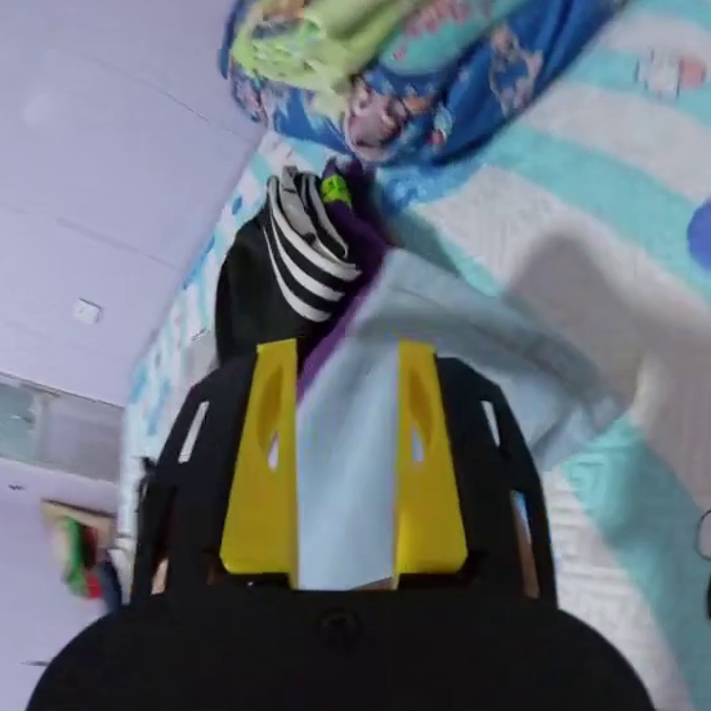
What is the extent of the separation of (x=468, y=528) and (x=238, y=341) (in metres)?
0.404

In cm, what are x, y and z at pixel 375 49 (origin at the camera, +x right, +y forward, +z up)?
(1.8, 24.9, 26.5)

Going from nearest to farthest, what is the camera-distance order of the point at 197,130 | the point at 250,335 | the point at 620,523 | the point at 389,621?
the point at 389,621 < the point at 620,523 < the point at 250,335 < the point at 197,130

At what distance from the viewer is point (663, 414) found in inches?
6.60

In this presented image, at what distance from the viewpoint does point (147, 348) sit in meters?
1.389

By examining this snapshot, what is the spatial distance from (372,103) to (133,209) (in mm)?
1078

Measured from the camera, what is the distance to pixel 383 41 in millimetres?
244

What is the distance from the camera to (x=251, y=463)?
0.077 meters

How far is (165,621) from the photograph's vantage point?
0.043m

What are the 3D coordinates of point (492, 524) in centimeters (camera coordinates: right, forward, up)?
(2.8, 6.6, -3.4)

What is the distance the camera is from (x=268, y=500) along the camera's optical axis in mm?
70

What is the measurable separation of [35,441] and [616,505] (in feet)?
7.868

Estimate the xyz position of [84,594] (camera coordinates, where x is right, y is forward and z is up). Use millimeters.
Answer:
(-1862, 1757, -1658)

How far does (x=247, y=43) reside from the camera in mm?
577

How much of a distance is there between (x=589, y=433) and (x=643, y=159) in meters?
0.211

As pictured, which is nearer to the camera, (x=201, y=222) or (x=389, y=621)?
(x=389, y=621)

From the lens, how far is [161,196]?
101.5 centimetres

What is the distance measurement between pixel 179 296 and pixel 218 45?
0.834 meters

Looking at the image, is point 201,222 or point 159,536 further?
point 201,222

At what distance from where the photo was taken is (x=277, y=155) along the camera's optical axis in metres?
0.833

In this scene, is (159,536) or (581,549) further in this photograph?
(581,549)

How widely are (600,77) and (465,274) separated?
0.242 metres

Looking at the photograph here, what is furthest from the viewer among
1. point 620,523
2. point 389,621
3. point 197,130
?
point 197,130
